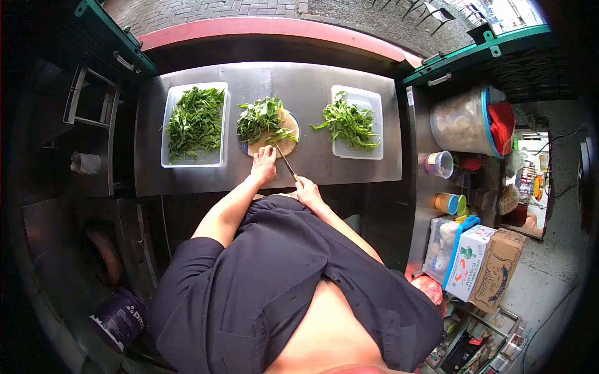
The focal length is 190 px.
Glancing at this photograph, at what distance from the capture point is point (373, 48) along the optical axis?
842mm

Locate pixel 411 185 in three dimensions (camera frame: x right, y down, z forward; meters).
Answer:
(0.652, -0.005, 1.010)

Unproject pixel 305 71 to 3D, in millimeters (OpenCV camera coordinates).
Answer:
(21, -560, 812)

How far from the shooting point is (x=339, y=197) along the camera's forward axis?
166.3 centimetres

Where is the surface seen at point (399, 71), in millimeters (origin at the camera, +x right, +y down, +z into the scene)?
(713, -834, 1078)

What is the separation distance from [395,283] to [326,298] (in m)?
0.131

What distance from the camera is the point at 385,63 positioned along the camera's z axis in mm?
1047

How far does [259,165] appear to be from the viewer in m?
0.697

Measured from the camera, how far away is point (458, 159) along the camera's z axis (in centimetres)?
93.5

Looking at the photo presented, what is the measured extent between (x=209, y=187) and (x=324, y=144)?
571mm

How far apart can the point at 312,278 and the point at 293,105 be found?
2.427 ft

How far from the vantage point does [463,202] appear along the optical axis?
0.925 meters

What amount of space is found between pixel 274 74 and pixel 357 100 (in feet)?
1.360

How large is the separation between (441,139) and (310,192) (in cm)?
89.4

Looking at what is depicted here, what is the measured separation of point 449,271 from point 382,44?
1395mm

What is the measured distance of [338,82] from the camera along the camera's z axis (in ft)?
2.847

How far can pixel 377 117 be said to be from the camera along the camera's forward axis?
2.876 ft

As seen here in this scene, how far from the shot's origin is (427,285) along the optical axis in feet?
3.022
